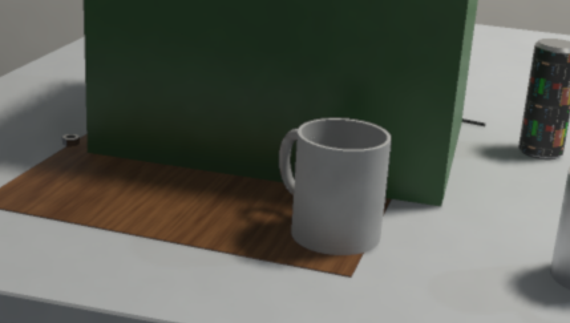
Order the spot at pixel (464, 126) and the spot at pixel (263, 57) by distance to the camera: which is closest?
spot at pixel (263, 57)
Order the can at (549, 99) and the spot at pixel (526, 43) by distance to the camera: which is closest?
can at (549, 99)
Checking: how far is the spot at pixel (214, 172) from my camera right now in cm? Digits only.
94.2
